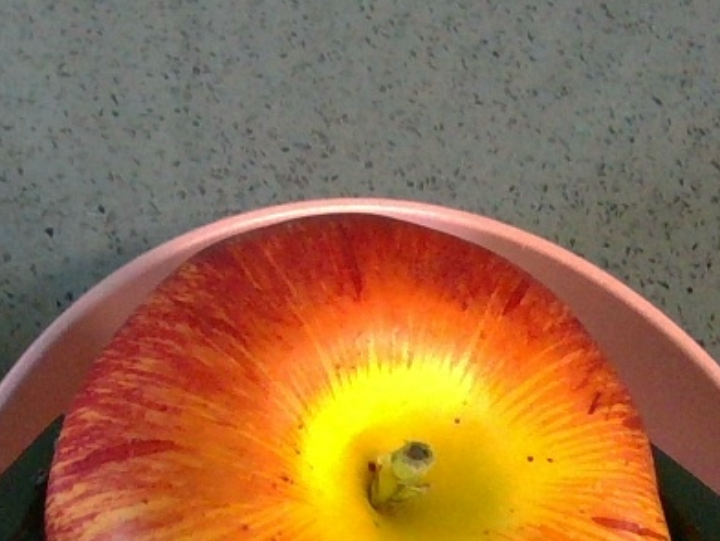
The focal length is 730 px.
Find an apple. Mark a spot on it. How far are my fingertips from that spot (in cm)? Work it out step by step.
Where the fingertips would meet: pixel (318, 421), depth ≈ 10.2 cm
Apple: pixel (354, 466), depth ≈ 7.2 cm
Ahead = object depth − fingertip depth = 7.2 − 10.2 = -3.0 cm
Right of the fingertips ≈ 0.1 cm
Down from the fingertips ≈ -0.2 cm
Straight-line distance = √(ahead² + right² + down²) = √((-3.0)² + 0.1² + (-0.2)²) = 3.0 cm
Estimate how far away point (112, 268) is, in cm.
18.2
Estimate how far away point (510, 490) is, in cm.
7.1
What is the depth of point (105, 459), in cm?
7.0
